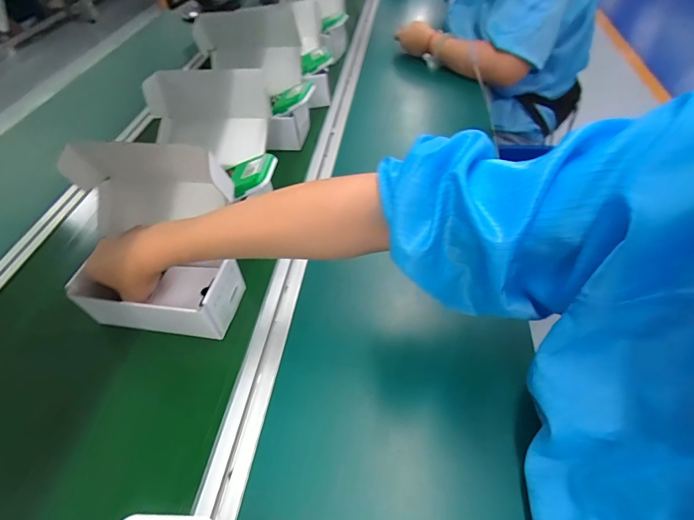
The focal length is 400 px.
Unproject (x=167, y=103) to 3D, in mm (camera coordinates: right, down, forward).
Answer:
(-299, -262, 662)

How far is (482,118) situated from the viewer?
1.120m

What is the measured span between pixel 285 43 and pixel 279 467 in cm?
73.3

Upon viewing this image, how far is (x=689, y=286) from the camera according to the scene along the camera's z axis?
230 mm

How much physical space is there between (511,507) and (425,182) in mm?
388

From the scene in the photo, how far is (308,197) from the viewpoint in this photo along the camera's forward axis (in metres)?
0.384

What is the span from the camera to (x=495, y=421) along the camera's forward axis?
492 mm

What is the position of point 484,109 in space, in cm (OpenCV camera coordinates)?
(38.0, -41.6, 109.5)

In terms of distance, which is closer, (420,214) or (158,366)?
(420,214)

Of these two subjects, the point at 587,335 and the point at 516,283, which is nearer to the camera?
the point at 587,335

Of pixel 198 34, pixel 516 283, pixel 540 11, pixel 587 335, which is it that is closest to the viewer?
pixel 587 335

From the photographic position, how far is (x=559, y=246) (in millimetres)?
286

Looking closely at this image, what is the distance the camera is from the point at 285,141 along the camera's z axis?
2.543 feet

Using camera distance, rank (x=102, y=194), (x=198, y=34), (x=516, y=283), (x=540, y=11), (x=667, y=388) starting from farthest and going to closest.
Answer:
(x=540, y=11) → (x=198, y=34) → (x=102, y=194) → (x=516, y=283) → (x=667, y=388)

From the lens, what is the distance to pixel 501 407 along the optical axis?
49.4cm

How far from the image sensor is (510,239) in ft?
0.911

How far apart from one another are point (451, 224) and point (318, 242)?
0.135 m

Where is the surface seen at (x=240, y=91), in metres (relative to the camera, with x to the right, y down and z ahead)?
(-0.167, -0.263, 0.618)

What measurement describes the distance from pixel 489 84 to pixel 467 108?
0.080 meters

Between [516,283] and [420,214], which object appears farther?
[516,283]

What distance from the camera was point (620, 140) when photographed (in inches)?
10.14

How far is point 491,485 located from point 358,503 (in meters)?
0.157

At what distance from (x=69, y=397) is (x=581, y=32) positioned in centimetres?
132.2
